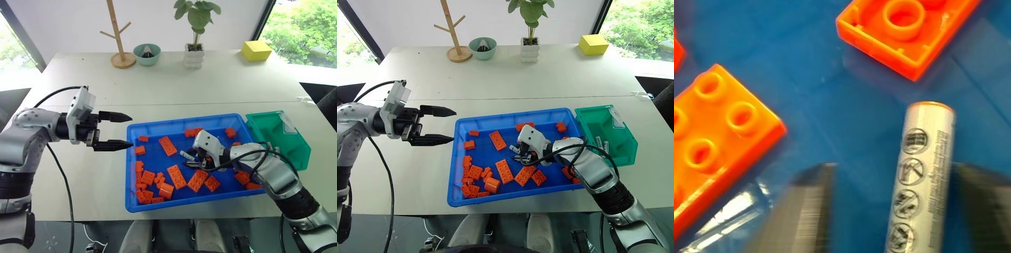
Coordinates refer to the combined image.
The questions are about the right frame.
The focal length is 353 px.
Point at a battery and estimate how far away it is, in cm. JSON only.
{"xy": [919, 191], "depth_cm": 9.5}
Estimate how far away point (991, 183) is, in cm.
8.6
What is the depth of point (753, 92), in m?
0.125
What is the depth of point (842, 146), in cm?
11.4
